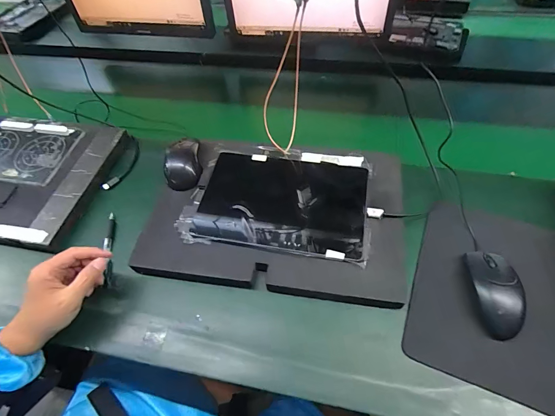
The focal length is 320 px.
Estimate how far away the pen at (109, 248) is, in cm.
49.9
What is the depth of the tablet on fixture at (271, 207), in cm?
51.1
